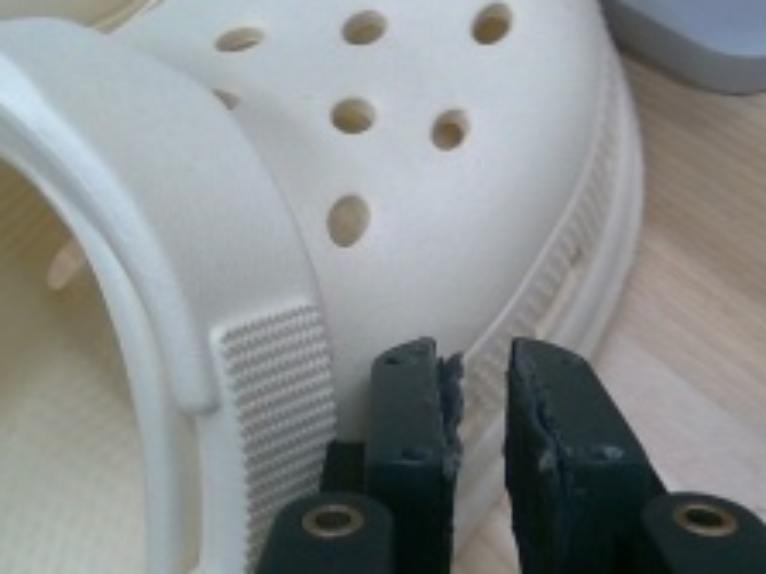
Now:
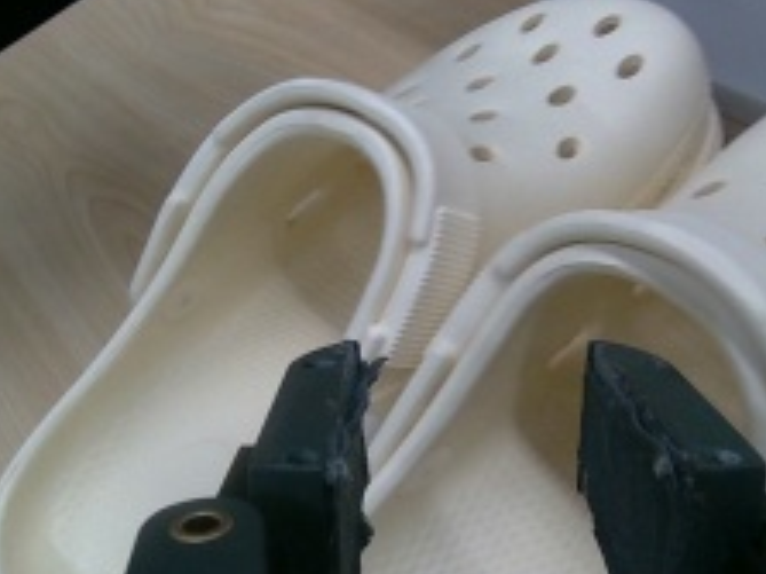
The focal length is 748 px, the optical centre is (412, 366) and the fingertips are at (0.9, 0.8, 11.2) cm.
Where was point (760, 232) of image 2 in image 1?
[211, 33]
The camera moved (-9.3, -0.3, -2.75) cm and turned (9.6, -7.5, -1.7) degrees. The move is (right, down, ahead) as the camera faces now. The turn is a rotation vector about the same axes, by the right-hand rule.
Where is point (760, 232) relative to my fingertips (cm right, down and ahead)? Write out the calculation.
Match in image 1: (211, 33)
Lens distortion: small
Without the rotation = (211, 33) rotated by (-9.6, 7.5, 1.7) degrees = (329, 176)
Disparity in x = 329 − 760 = -431 px
Pixels from centre = 329 − 412 = -83 px
Depth = (focal length × move right − pixels from centre × move ahead) ÷ disparity = (748 × (-9.3) − (-83) × (-2.75)) ÷ (-431) = (-6956.4 − 228.25) ÷ (-431) = -7184.65 ÷ (-431) = 16.7 cm
Right of the camera = (x − centre x) × depth ÷ focal length = (760 − 412) × 16.7 ÷ 748 = 7.8 cm
Down from the camera = (y − centre y) × depth ÷ focal length = (232 − 366) × 16.7 ÷ 748 = -3.0 cm
Offset = (right, down, depth) − fingertips = (7.8, -3.0, 16.7) − (0.9, 0.8, 11.2) = (6.9, -3.8, 5.5) cm
If I closed now, would that point be between the fingertips? no
